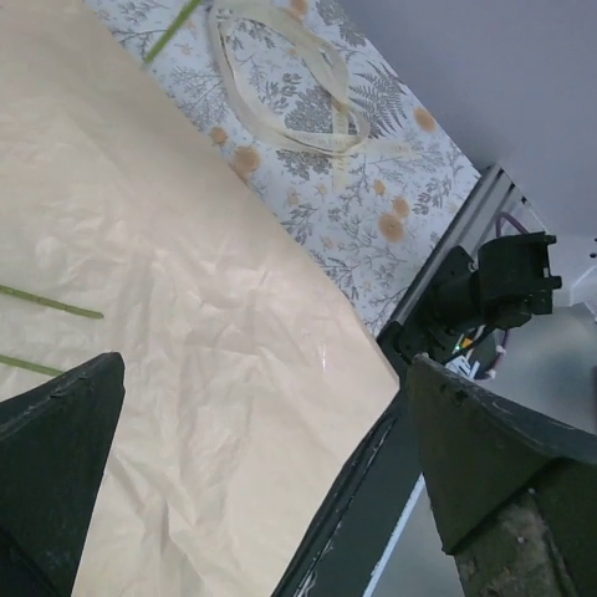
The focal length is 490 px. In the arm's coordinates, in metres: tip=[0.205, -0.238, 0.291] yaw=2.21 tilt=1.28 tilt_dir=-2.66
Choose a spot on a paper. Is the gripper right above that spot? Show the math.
Paper: at (35, 167)
Where the gripper would land: (100, 439)
Error right in the picture ≈ -0.085 m
Error up in the picture ≈ 0.221 m
Picture right, in the arm's axes = (cos(yaw), sin(yaw)) = (cos(2.21), sin(2.21)) = (-0.597, 0.803)
Picture up, in the arm's axes = (-sin(yaw), cos(yaw)) = (-0.803, -0.597)
Move = error right × picture right + error up × picture up = -0.085 × (-0.597, 0.803) + 0.221 × (-0.803, -0.597) = (-0.127, -0.200) m
Goal = tip + move = (0.205, -0.238) + (-0.127, -0.200) = (0.078, -0.438) m
Length of the move = √((-0.127)² + (-0.200)²) = 0.237 m
Lined up (within 0.02 m)? 0.237 ≥ 0.02, so no
